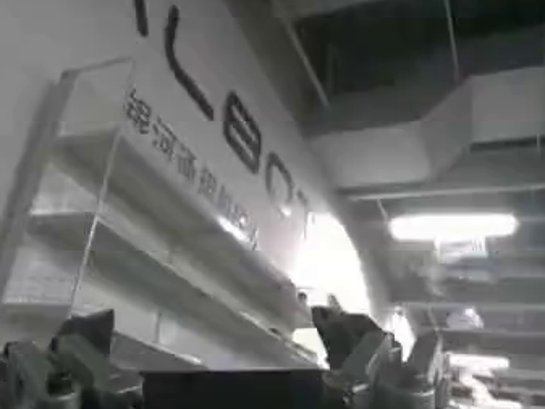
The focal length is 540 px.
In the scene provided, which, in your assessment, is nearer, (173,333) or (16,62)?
(16,62)

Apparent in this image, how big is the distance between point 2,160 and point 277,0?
3.561 meters

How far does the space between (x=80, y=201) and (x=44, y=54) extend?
80.5 centimetres

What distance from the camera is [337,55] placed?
6094mm

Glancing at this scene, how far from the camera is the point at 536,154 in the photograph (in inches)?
242.01

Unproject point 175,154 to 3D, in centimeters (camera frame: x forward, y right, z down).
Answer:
(353.5, -65.7, -33.5)

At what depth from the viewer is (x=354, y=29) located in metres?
5.699

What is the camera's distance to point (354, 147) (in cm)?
623.6

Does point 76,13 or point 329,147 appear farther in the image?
point 329,147

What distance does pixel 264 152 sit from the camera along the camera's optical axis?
501.4 centimetres

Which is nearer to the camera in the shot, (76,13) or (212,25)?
(76,13)

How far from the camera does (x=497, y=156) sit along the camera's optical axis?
6.348 meters

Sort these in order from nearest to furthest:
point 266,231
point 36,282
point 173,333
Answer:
point 36,282 < point 173,333 < point 266,231

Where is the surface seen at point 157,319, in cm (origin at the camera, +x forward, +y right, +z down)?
(311.5, -68.4, 67.8)

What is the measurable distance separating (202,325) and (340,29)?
358.9cm

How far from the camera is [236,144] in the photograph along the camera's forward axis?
4.504 m

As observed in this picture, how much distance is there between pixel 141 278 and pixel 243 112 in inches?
92.47

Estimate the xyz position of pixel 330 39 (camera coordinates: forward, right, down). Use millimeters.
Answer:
(5871, 601, -1770)

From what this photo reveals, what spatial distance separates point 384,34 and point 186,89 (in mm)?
2748

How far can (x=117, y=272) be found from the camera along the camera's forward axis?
265.9 centimetres

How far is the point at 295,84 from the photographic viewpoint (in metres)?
6.005

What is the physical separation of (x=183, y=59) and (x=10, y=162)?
6.056ft

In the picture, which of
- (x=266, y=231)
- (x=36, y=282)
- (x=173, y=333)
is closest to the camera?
(x=36, y=282)
